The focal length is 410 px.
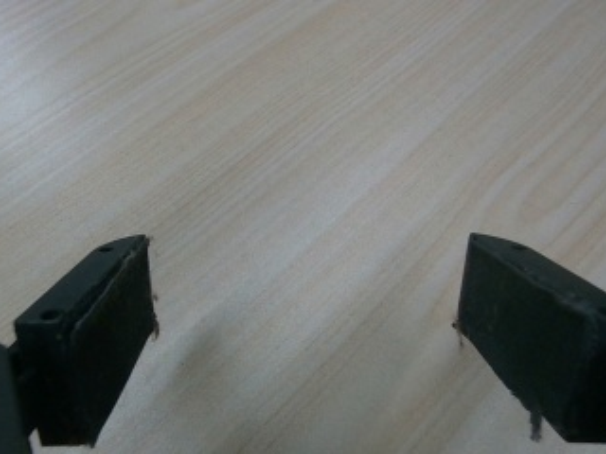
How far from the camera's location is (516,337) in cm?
8.0

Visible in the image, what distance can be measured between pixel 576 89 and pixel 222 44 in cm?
14.8

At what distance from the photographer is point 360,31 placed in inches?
7.29

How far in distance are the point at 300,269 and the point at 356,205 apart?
1.23 inches

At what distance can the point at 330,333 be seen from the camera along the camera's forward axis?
0.408 feet

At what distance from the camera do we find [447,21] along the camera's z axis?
0.621 ft

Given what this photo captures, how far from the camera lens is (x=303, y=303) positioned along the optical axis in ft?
0.42

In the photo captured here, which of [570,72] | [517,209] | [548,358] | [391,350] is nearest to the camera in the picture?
[548,358]

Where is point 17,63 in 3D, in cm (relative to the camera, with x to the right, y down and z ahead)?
(-12.6, -7.2, 17.2)

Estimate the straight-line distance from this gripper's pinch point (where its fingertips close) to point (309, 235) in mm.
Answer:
25

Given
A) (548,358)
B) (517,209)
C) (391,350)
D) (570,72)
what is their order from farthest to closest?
(570,72), (517,209), (391,350), (548,358)

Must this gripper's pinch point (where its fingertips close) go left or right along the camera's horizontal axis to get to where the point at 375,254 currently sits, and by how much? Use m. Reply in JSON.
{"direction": "right", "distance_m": 0.022}

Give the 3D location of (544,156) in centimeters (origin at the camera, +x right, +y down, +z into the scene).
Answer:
(8.8, -2.6, 15.7)

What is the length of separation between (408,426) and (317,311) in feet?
0.13

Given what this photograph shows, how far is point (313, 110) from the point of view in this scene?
164mm

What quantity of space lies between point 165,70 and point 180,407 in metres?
0.13

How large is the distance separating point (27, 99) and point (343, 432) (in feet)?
0.57

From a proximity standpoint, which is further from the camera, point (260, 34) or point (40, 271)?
point (260, 34)

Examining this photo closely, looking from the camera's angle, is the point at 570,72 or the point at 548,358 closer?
the point at 548,358

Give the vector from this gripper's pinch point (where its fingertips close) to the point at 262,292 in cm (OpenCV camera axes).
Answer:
(-1.5, 1.3, 1.5)

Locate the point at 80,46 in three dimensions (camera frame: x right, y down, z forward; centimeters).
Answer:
(-10.0, -8.1, 17.7)

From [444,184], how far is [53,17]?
0.19 meters

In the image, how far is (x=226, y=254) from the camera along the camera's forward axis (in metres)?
0.14

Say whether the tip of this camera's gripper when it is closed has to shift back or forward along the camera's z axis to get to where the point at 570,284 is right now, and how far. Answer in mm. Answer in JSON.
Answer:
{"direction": "back", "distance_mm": 40}

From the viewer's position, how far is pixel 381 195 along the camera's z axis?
0.15 m

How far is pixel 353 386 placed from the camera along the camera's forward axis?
0.12 metres

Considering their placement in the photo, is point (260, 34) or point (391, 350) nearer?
point (391, 350)
